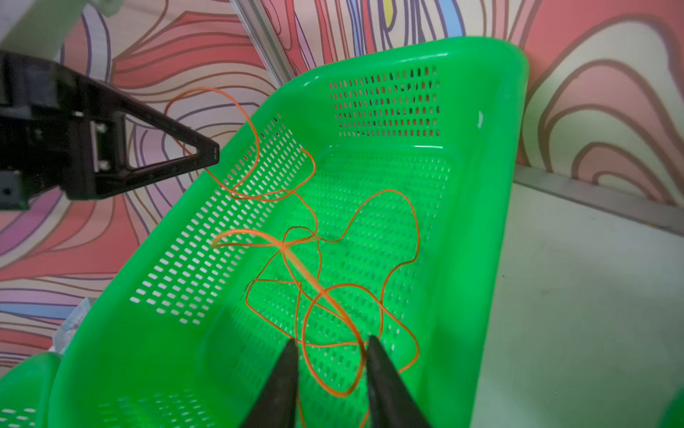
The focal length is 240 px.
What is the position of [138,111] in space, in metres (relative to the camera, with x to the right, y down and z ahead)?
(-0.119, -0.060, 0.150)

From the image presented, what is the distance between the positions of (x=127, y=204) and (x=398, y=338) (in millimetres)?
486

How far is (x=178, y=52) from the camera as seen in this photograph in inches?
15.02

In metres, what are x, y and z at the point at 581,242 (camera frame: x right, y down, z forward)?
(0.182, 0.020, 0.172)

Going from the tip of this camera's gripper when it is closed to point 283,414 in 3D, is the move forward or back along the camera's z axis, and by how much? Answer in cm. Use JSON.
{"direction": "back", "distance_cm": 3.1}

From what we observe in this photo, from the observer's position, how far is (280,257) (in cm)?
27.6

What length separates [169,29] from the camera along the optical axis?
36.4cm

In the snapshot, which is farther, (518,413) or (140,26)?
(140,26)

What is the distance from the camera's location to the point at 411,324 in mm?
181

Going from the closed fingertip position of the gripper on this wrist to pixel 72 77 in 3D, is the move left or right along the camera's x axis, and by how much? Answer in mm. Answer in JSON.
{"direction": "left", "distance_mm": 135}

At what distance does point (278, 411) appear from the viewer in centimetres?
6.1

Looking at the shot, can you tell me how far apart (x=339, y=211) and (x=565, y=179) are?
21.7cm

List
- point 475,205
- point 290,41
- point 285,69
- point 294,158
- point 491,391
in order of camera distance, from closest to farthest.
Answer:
point 475,205 < point 491,391 < point 294,158 < point 290,41 < point 285,69

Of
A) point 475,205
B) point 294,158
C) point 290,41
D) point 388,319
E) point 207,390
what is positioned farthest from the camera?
point 290,41

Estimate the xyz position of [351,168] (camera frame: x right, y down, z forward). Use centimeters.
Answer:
(3.0, -5.5, 31.5)

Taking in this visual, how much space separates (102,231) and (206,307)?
31.4 cm

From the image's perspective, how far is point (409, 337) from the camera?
0.176m

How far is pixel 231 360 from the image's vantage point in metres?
0.230

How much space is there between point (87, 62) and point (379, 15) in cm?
39.2

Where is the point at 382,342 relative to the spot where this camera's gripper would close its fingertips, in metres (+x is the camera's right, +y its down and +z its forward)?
(0.043, 0.043, 0.090)

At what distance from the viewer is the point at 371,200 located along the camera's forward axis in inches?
10.62

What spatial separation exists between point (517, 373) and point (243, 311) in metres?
0.235

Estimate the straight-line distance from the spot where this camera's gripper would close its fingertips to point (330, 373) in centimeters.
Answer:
11.4

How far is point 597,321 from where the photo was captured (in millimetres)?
146

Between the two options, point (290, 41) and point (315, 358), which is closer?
point (315, 358)

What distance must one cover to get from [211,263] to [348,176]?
0.186 m

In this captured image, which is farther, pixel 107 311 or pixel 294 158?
pixel 294 158
